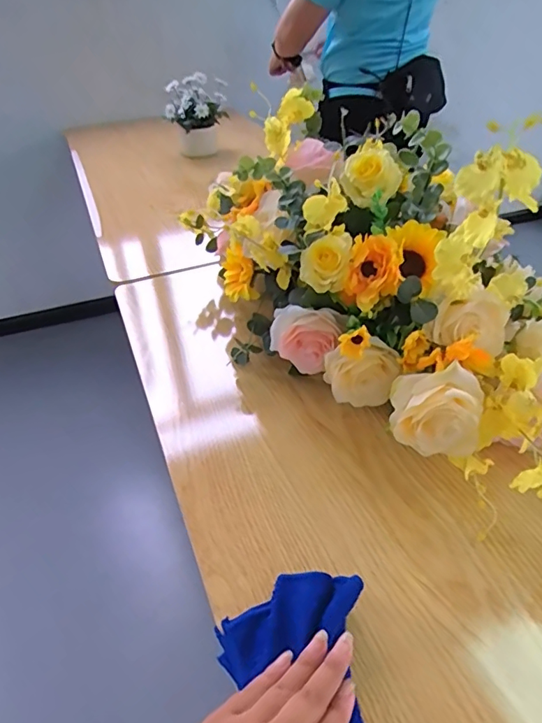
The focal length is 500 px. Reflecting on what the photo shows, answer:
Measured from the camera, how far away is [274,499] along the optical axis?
472 millimetres

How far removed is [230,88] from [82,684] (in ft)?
5.103

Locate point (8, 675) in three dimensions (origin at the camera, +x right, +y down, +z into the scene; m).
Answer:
(-0.659, 0.787, 1.260)

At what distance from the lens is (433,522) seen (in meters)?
0.441

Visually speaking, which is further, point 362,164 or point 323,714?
point 362,164

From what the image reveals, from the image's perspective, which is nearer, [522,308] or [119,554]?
[522,308]

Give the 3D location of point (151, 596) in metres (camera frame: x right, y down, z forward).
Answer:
(-0.307, 0.601, 1.289)

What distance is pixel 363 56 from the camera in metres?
1.336

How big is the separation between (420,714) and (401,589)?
0.273 ft

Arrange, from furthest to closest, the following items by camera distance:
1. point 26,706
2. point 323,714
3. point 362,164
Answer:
1. point 26,706
2. point 362,164
3. point 323,714

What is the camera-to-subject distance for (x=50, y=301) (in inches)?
90.84

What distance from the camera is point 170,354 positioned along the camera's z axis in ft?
7.201

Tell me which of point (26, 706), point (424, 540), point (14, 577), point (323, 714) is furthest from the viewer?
point (14, 577)

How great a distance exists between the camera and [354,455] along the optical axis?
509 millimetres

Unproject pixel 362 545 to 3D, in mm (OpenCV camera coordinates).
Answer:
(78, 156, 427)

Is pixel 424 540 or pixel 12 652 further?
pixel 12 652

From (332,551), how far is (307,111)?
0.585 metres

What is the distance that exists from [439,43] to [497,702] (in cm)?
237.6

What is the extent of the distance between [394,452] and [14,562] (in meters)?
1.378

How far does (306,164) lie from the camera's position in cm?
57.2

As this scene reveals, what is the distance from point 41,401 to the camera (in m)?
1.807

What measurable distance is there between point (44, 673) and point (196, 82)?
1.555 metres

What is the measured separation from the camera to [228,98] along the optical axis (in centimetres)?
135.5
